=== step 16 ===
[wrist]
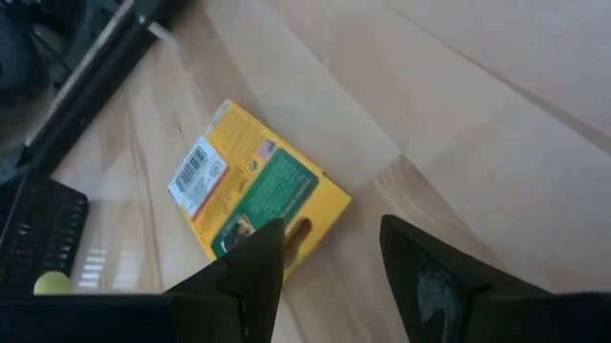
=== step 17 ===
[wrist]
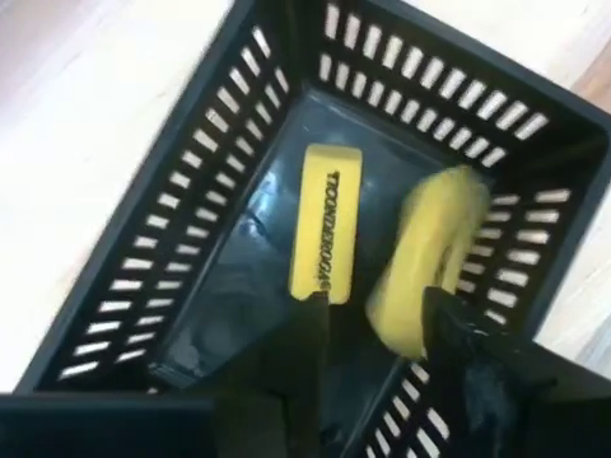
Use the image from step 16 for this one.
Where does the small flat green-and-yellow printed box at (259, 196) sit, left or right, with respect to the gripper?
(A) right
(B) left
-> B
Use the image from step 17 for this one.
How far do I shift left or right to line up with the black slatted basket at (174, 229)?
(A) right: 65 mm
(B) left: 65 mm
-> B
